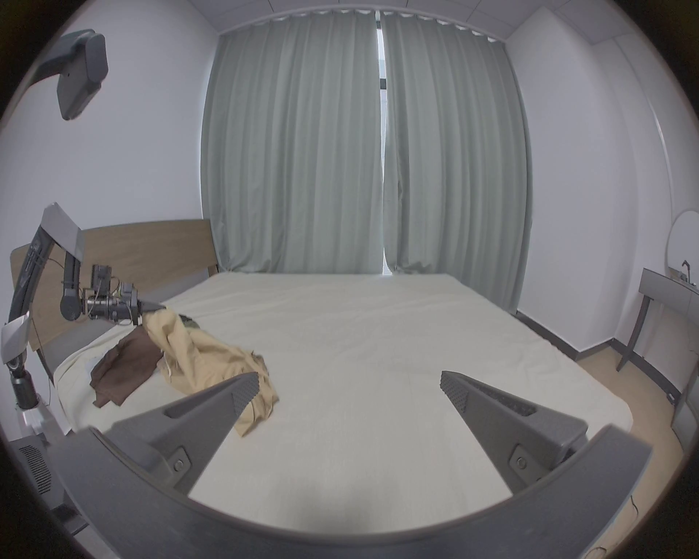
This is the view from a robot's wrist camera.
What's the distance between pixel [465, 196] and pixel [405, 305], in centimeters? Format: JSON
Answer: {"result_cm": 107.9}
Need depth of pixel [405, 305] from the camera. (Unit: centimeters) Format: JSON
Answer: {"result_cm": 89.3}
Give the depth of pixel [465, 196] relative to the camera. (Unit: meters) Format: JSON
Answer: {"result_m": 1.269}
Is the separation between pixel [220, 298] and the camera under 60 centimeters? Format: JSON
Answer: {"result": false}
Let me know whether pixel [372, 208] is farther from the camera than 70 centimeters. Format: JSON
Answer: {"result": true}
